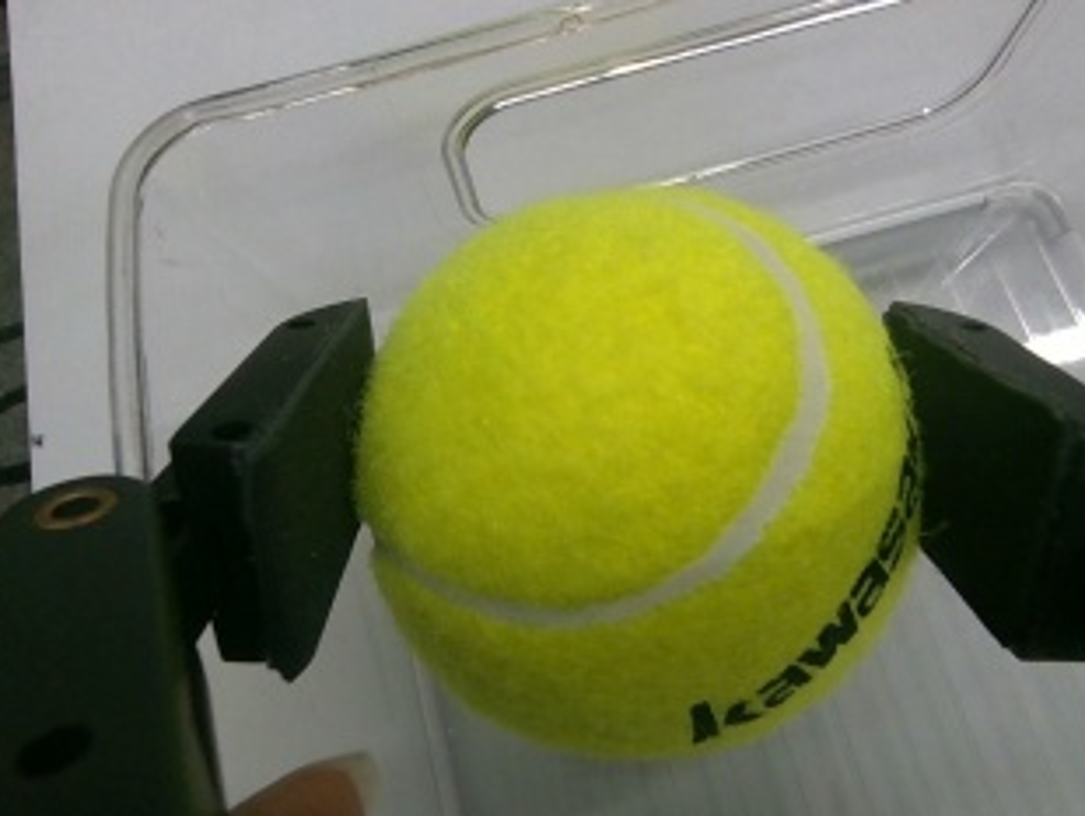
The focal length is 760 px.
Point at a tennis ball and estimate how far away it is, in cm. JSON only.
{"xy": [642, 481], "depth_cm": 7.5}
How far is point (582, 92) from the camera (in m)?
0.173
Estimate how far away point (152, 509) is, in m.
0.074
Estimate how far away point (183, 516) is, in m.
0.077
